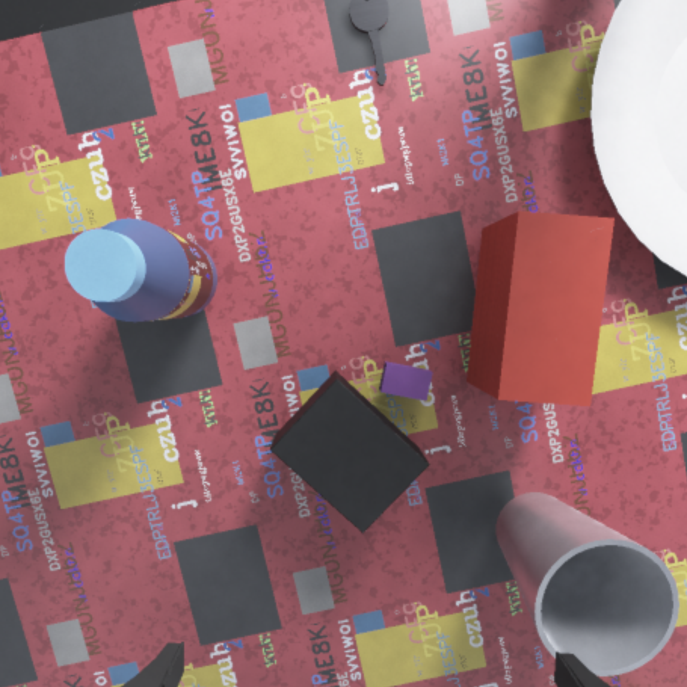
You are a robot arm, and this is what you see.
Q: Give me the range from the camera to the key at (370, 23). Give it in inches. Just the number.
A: 14.6
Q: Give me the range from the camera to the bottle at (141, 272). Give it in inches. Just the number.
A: 10.1
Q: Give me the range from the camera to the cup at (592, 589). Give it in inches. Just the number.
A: 13.8
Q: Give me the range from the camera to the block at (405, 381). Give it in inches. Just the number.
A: 14.8
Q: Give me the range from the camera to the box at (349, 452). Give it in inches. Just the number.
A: 13.6
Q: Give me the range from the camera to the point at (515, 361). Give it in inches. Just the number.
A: 12.5
